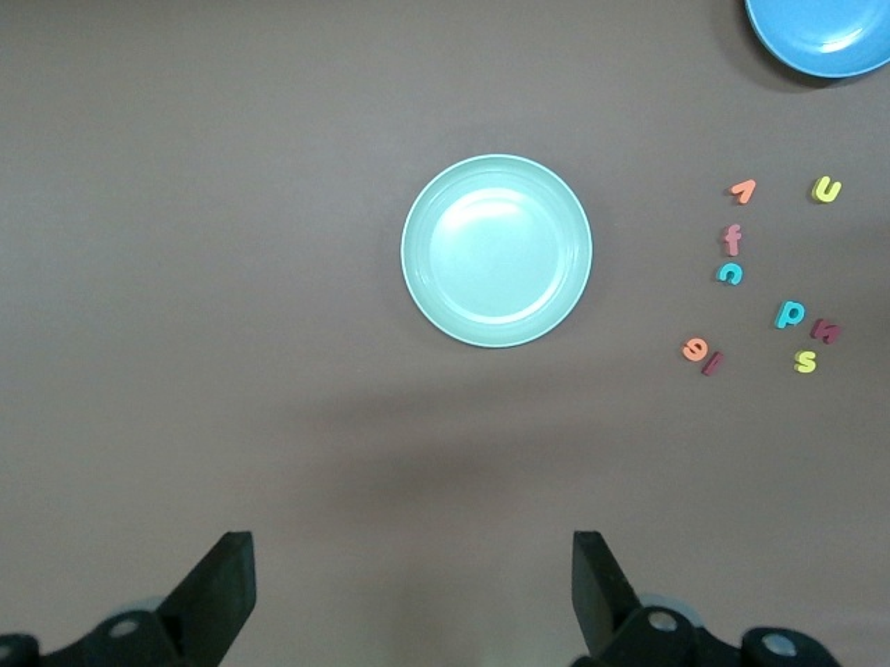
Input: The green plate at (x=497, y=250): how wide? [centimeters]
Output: approximately 20 cm
